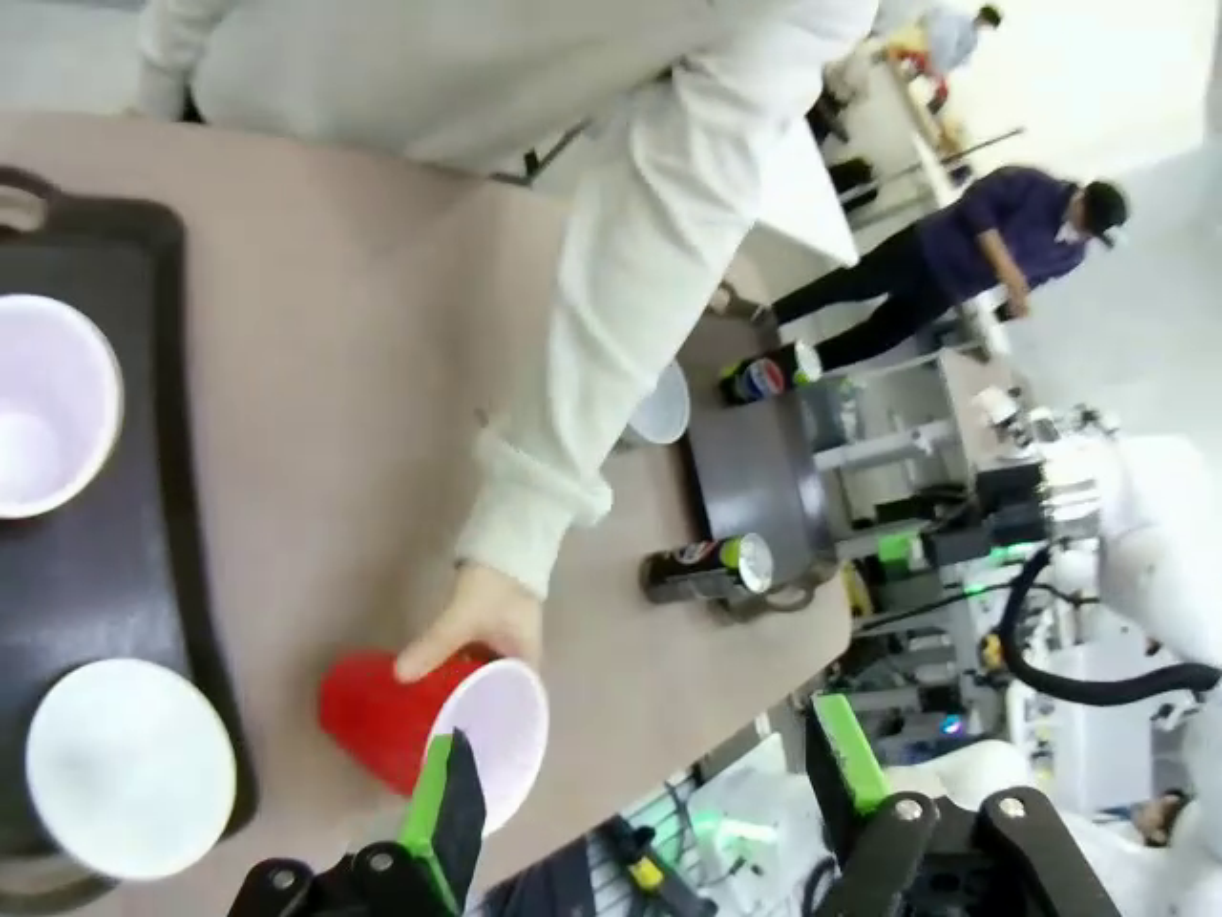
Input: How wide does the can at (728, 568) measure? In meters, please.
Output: In reality, the can at (728, 568) is 0.063 m wide.
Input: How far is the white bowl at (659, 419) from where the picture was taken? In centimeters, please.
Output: The depth of the white bowl at (659, 419) is 76.3 cm.
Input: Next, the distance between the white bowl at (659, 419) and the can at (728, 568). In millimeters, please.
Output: The can at (728, 568) lies at a distance from the white bowl at (659, 419) of about 187 mm.
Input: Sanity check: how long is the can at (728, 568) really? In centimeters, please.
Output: The maximum extent of the can at (728, 568) is roughly 14.4 cm.
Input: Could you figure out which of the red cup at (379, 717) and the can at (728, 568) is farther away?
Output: Of the red cup at (379, 717) and the can at (728, 568), the one sitting further away is the can.
